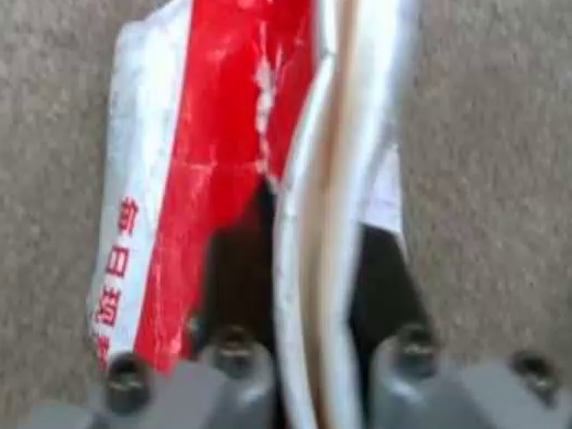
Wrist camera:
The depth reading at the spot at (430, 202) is seven inches.
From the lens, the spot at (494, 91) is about eight inches away.
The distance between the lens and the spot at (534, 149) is eight inches.
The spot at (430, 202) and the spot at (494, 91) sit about two inches from each other.
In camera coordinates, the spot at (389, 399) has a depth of four inches.
